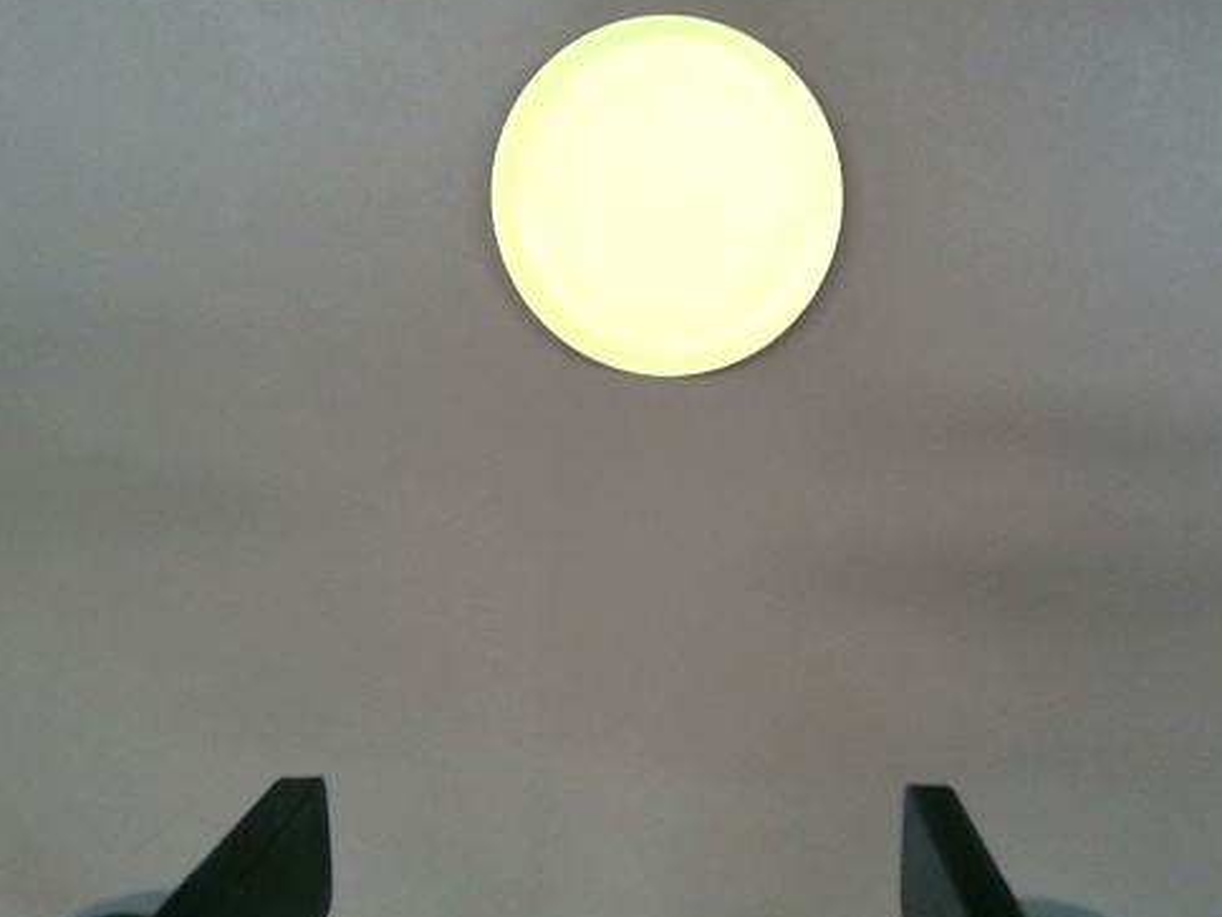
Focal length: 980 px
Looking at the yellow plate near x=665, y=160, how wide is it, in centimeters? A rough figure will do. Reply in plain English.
Measured across, the yellow plate near x=665, y=160 comes to 18 cm.
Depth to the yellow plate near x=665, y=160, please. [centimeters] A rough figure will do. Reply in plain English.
Looking through the camera, the yellow plate near x=665, y=160 is about 52 cm away.
